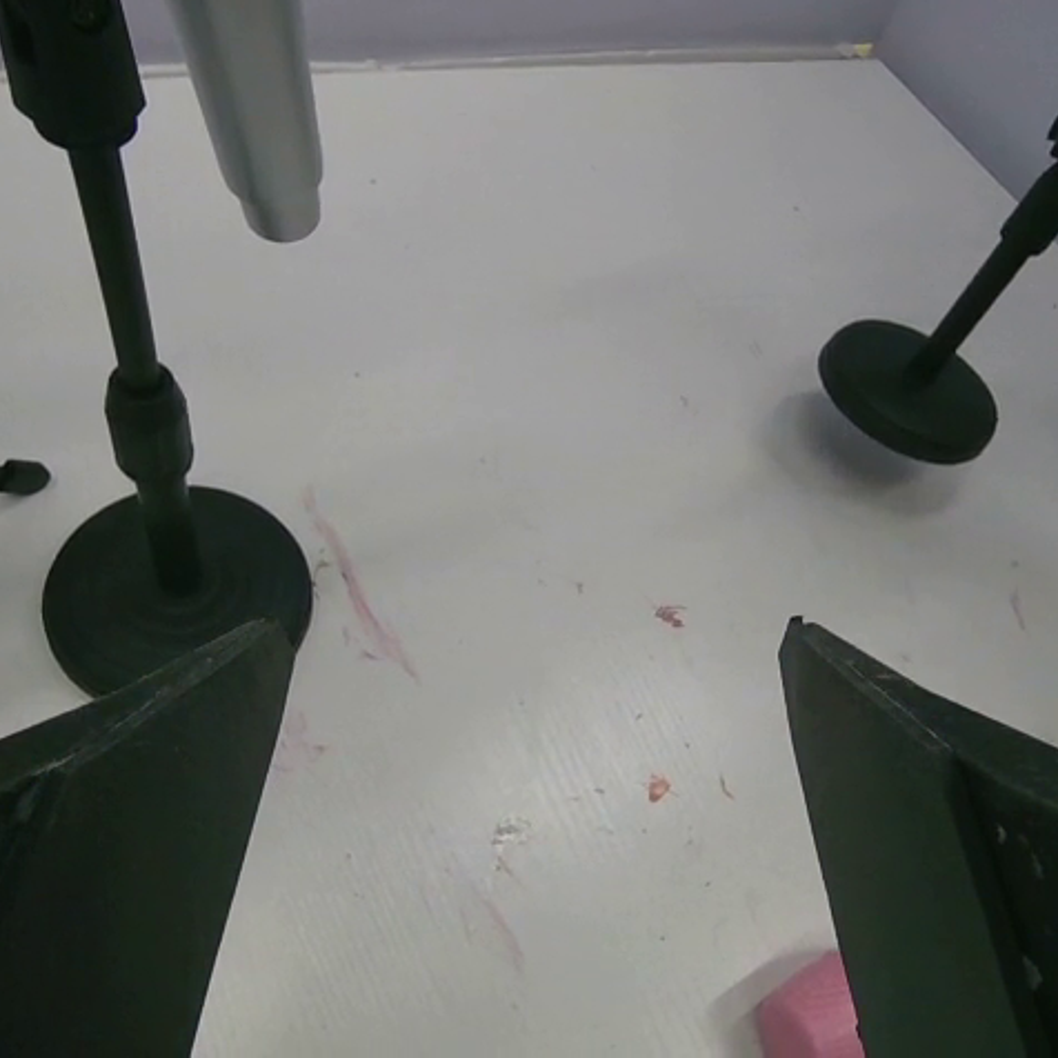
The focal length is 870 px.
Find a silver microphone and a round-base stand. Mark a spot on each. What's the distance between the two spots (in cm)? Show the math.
Silver microphone: pixel (241, 36), depth ≈ 21.5 cm
Round-base stand: pixel (112, 623), depth ≈ 35.8 cm
Offset across the image ≈ 19.3 cm
Depth offset = 35.8 - 21.5 = 14.3 cm
Straight-line distance = sqrt(offset across the image^2 + depth offset^2) = sqrt(19.3^2 + 14.3^2) = 24.0 cm
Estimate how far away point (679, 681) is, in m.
0.436
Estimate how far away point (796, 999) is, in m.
0.337
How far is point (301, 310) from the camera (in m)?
0.498
